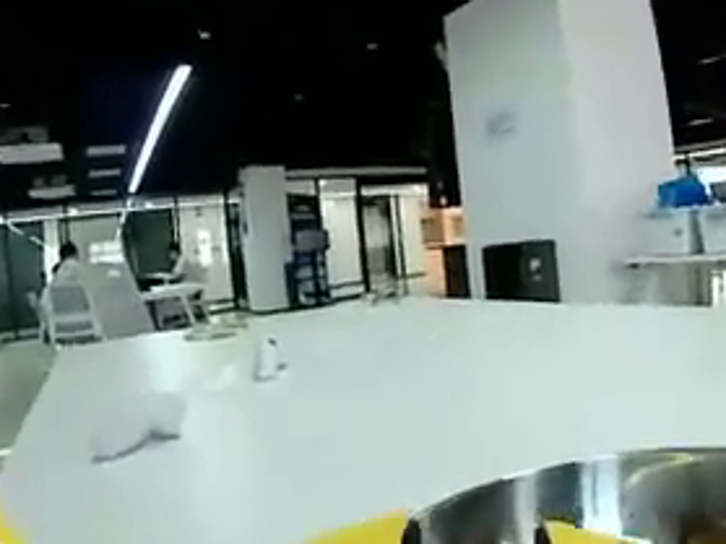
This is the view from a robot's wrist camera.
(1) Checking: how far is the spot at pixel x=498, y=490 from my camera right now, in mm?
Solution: The range from the camera to the spot at pixel x=498, y=490 is 202 millimeters.
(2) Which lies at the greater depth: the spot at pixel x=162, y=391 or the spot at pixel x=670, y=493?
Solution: Between the spot at pixel x=162, y=391 and the spot at pixel x=670, y=493, the object deeper in the scene is the spot at pixel x=162, y=391.
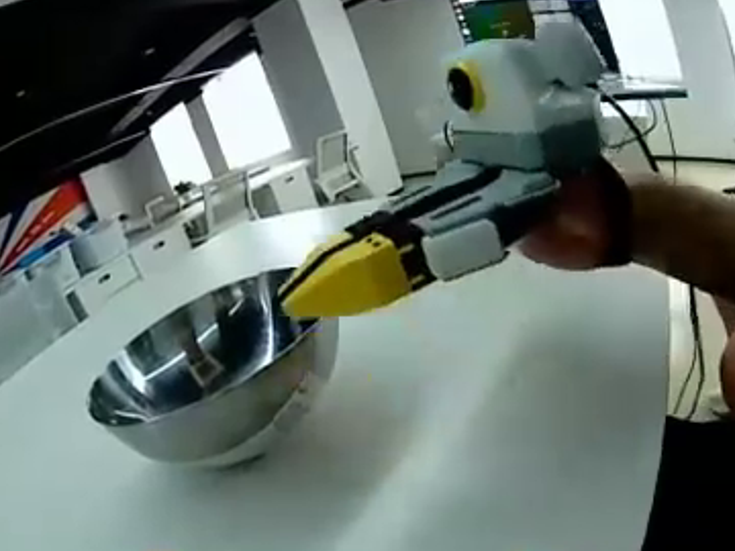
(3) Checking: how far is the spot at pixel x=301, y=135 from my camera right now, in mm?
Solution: The range from the camera to the spot at pixel x=301, y=135 is 4624 millimeters.
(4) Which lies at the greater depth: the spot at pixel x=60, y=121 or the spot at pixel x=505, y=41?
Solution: Between the spot at pixel x=60, y=121 and the spot at pixel x=505, y=41, the object deeper in the scene is the spot at pixel x=60, y=121.
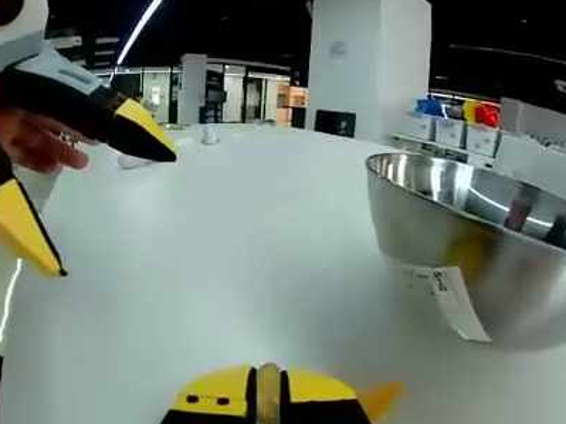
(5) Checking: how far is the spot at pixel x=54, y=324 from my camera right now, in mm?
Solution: The range from the camera to the spot at pixel x=54, y=324 is 132 millimeters.
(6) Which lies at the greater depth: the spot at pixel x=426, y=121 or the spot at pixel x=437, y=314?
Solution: Between the spot at pixel x=426, y=121 and the spot at pixel x=437, y=314, the object deeper in the scene is the spot at pixel x=426, y=121.
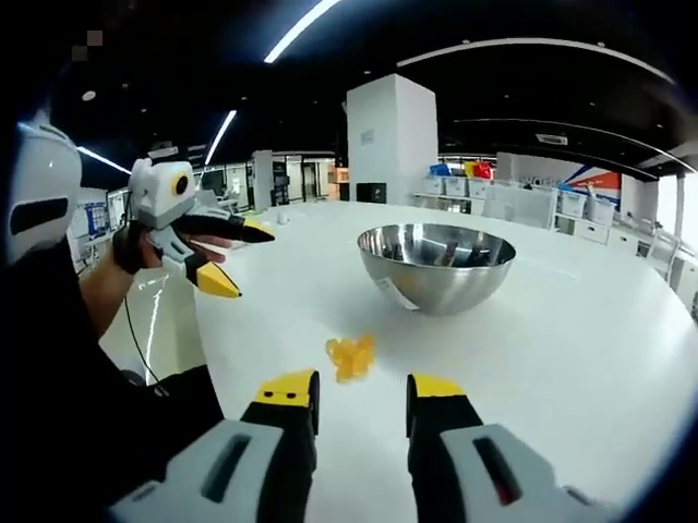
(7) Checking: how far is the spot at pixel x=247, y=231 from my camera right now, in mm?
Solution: The range from the camera to the spot at pixel x=247, y=231 is 270 millimeters.
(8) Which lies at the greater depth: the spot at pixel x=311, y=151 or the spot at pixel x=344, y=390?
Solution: Between the spot at pixel x=311, y=151 and the spot at pixel x=344, y=390, the object deeper in the scene is the spot at pixel x=311, y=151.
